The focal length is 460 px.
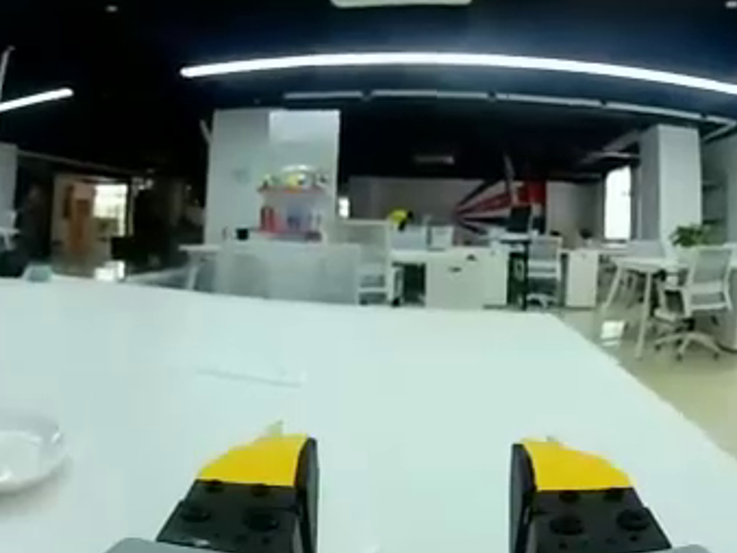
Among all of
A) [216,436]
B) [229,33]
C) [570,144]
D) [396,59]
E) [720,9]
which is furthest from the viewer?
[570,144]

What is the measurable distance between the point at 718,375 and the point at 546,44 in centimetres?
297.1

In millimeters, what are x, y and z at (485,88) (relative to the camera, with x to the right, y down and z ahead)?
(1251, -2021, 4542)

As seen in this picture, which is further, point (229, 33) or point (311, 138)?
point (311, 138)

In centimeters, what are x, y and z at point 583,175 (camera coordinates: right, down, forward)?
(257.1, -118.1, 497.9)

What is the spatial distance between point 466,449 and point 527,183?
16.630 feet

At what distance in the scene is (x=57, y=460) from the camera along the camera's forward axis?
0.310m

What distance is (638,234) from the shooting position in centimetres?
495.1

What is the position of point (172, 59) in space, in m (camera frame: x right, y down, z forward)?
(-1.979, -2.052, 3.865)

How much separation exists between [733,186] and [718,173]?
0.385 meters

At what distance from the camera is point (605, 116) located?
4830 millimetres

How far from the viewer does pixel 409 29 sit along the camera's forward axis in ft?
10.735

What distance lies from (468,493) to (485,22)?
3.511 metres

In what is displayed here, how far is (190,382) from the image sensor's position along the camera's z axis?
0.550 meters

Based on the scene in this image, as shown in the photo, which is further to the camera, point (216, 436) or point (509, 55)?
point (509, 55)

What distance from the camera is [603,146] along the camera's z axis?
4.970 meters

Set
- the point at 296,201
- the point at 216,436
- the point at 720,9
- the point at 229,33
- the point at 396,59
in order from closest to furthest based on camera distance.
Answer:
the point at 216,436 → the point at 720,9 → the point at 229,33 → the point at 396,59 → the point at 296,201

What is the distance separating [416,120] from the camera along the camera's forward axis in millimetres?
5124

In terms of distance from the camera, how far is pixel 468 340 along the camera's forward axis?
0.822 m

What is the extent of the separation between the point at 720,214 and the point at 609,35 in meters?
3.658

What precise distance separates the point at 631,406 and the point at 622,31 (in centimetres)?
354.2

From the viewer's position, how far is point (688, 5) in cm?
223.5
